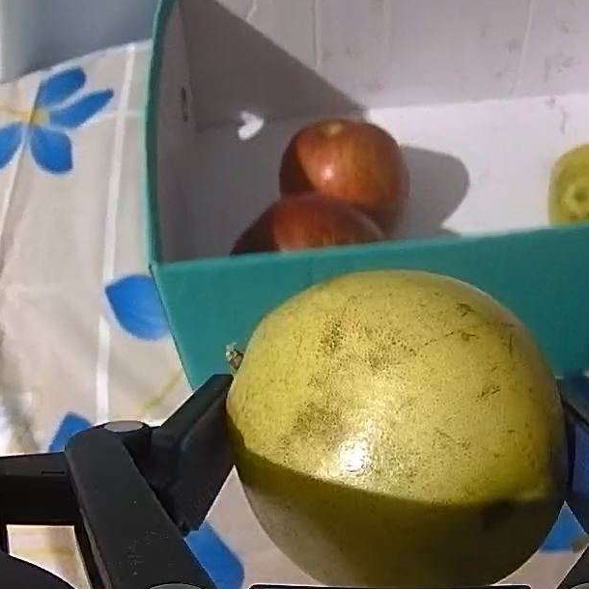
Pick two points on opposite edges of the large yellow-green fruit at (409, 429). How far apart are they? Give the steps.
True size ≈ 5.5 cm
Edges: (228, 429), (564, 429)
Apparent size = 564 - 228 = 336 px
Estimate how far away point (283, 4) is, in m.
0.378
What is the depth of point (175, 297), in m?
0.225
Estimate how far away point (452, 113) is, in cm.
44.6
